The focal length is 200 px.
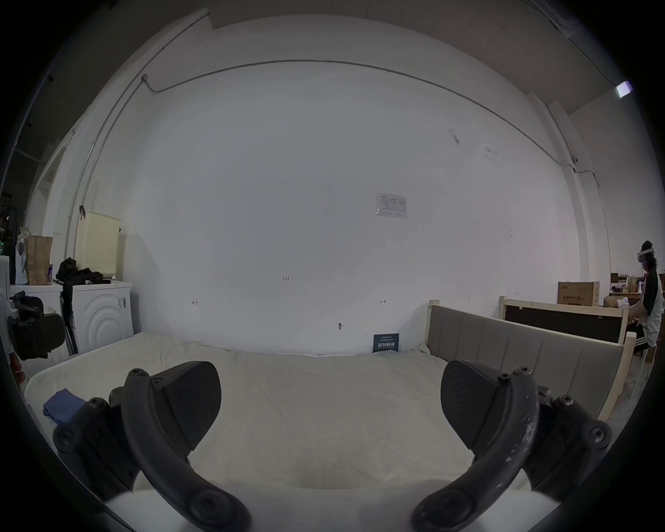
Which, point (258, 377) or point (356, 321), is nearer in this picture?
point (258, 377)

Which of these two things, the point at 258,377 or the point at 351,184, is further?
the point at 351,184

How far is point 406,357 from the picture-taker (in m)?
1.044

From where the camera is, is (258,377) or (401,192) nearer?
(258,377)

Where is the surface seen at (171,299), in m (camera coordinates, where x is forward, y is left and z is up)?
(1.090, 1.153, -0.237)

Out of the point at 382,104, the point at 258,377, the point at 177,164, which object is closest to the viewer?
the point at 258,377

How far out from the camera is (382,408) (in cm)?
57.8

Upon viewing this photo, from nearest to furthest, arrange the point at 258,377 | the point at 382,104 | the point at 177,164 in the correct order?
the point at 258,377 → the point at 177,164 → the point at 382,104

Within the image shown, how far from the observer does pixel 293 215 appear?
1.200 meters

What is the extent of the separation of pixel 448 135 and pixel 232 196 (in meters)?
1.920

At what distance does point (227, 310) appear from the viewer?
1.126 metres

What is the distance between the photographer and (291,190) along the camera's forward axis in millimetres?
1206

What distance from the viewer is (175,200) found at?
112.4 centimetres

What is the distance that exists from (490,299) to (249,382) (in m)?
1.819

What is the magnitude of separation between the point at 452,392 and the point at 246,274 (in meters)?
1.237

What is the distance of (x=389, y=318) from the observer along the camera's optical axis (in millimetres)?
1219

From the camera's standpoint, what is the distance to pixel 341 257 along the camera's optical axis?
3.981 feet

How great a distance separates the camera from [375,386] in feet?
2.429

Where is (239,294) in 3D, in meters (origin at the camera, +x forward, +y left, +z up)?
(1.141, 0.584, -0.175)

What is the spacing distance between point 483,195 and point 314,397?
6.448ft

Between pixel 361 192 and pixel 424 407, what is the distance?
1.240 metres

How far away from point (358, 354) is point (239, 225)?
1.119 metres

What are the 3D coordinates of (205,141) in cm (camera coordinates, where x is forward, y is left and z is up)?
(116.0, 102.4, 100.7)
